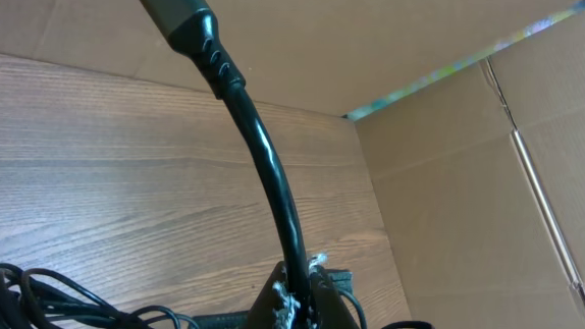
how much further back is pixel (393, 240) compared to pixel (541, 72)
Roughly is fine.
Answer: I'd say 0.27 meters.
Measure the straight-line distance from pixel (296, 173) to pixel (150, 306). Roughly is fine.
Answer: Straight line: 0.46 meters.
how far away is pixel (214, 290) from the camera in this shot
Roughly is fine.
Answer: 0.60 meters.
Which is the closer of the two, pixel (150, 306) or pixel (433, 142)?
Answer: Pixel (150, 306) is nearer the lens.
Find the depth of pixel (264, 8). Roughly is fine.
Answer: Around 0.54 meters.
